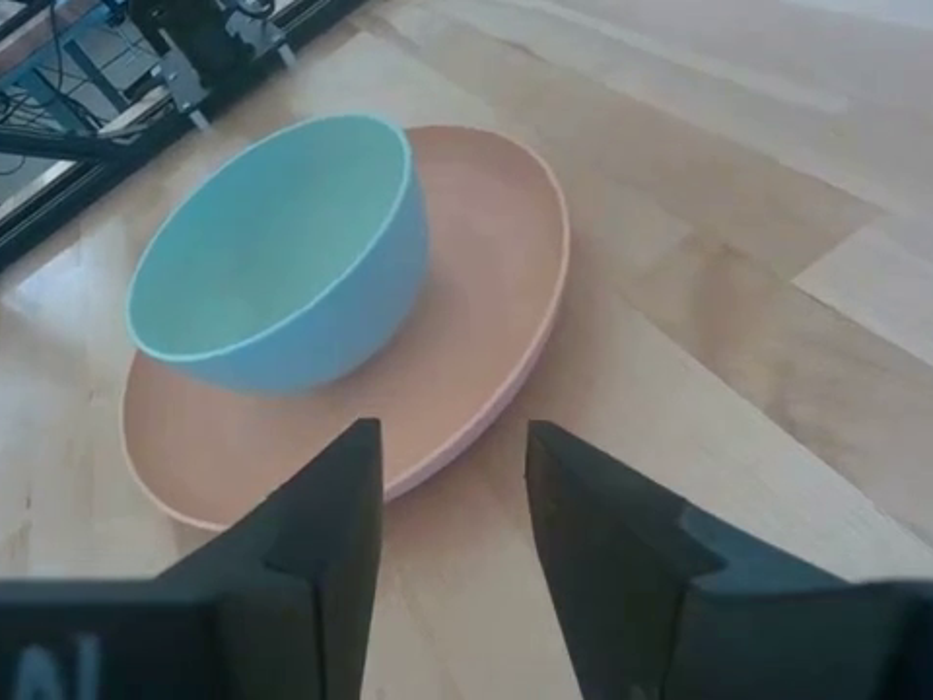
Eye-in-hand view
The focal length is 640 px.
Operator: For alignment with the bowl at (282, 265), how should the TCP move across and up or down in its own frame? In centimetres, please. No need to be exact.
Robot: It's 8 centimetres left and 2 centimetres down.
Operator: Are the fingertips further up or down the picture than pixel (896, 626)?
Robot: The fingertips are further up in the picture.
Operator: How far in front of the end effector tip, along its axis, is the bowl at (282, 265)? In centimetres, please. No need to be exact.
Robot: It's 24 centimetres.
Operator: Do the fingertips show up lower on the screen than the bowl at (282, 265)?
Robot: Yes.
